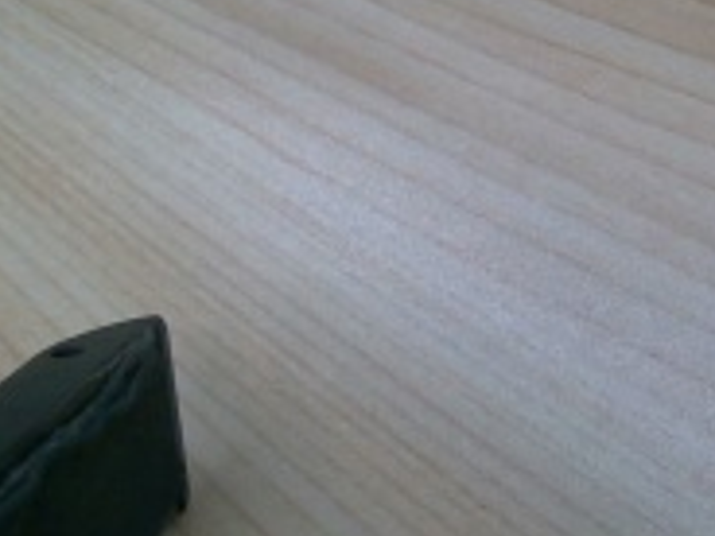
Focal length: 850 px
I'd like the distance from the camera to point [514, 304].
=> Maybe 4.2 in.
Looking at this photo, what's the depth of point [262, 231]?
=> 4.6 in, roughly.
Can you tell how far point [266, 394] is from the camera?
=> Estimated at 4.2 in.
Measure point [701, 207] to point [262, 231], straight line.
=> Somewhere around 2.3 in.
